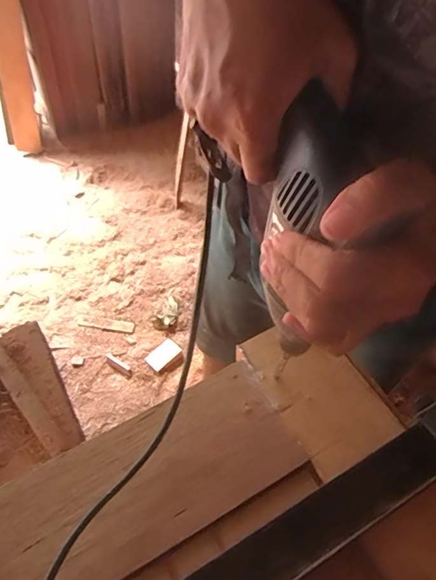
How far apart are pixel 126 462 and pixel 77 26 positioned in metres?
1.83

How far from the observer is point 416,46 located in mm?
198

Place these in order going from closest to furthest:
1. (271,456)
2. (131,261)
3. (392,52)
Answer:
(392,52), (271,456), (131,261)

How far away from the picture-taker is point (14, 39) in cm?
150.2

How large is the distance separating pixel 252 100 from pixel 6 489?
41.4cm

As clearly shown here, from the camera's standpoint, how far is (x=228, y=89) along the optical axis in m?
0.23

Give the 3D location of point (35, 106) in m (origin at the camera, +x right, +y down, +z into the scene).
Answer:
(-0.737, -0.742, 1.727)

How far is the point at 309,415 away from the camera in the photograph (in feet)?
1.50

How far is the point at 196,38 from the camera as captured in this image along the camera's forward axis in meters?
0.24

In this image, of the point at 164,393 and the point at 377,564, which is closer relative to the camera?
the point at 377,564

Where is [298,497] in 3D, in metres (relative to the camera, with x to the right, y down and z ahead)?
(0.077, 0.198, 0.406)

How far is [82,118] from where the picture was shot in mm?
1962

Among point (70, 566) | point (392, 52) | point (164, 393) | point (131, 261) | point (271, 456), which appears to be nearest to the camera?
point (392, 52)

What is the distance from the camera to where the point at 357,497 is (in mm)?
415

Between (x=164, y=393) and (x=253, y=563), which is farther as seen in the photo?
(x=164, y=393)

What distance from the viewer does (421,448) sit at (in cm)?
42.6

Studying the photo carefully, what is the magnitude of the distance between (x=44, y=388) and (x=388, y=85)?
0.49 metres

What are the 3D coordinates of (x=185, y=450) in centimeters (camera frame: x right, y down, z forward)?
(-3.3, 16.4, 43.5)

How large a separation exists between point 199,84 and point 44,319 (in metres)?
1.27

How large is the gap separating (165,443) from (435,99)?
37.4cm

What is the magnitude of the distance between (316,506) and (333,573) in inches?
2.32

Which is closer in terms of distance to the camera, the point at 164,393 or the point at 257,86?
the point at 257,86

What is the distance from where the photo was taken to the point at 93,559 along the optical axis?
0.38 meters
